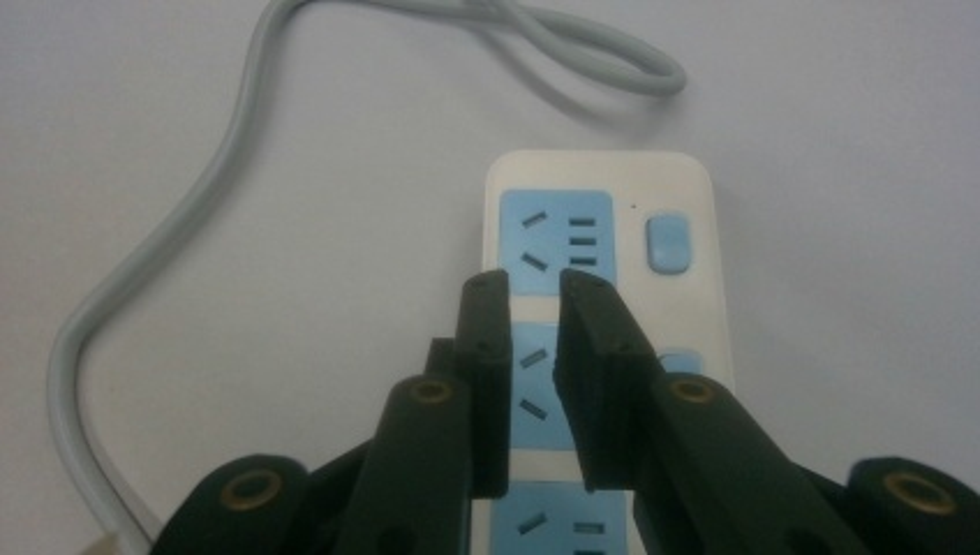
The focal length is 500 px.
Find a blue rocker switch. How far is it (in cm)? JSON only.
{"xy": [669, 239], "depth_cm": 14.7}
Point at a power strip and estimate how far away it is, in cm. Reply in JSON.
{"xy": [555, 232], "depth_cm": 15.0}
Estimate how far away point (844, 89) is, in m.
0.196
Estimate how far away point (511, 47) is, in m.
0.207
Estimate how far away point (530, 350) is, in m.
0.140
